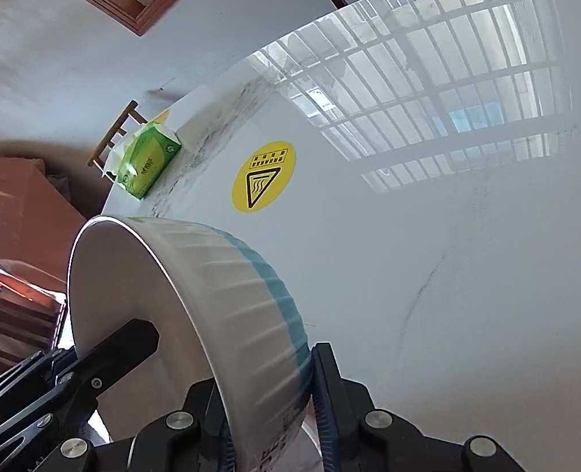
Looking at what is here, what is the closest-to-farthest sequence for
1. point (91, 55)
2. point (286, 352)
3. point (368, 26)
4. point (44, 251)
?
point (286, 352) < point (368, 26) < point (91, 55) < point (44, 251)

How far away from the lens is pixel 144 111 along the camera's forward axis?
155.7 cm

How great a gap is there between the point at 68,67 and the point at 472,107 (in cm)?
171.4

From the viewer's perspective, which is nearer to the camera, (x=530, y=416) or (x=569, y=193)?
(x=530, y=416)

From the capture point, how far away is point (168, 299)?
6.15 inches

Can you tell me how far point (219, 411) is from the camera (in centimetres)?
7.9

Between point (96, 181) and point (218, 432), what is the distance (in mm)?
2587

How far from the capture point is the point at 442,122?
278 millimetres

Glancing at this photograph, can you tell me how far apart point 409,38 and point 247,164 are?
0.849ft

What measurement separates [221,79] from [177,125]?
0.433 feet

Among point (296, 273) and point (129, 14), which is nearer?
point (296, 273)

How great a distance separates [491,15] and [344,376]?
39.7cm

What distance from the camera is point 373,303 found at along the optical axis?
0.25m

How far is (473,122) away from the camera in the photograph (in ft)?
0.84

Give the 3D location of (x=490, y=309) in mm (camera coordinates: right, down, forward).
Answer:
(128, 44, 195)

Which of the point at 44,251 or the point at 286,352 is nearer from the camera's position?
the point at 286,352

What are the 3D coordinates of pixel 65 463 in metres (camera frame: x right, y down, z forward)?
(-0.049, 0.049, 0.053)

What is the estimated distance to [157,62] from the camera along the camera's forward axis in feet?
4.19

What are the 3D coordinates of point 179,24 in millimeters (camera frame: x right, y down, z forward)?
(-399, -799, 1102)

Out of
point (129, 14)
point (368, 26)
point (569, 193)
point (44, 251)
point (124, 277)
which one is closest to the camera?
point (124, 277)

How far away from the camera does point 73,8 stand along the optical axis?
0.99 metres

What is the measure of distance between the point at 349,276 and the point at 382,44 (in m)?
0.29

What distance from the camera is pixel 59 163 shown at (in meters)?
2.06
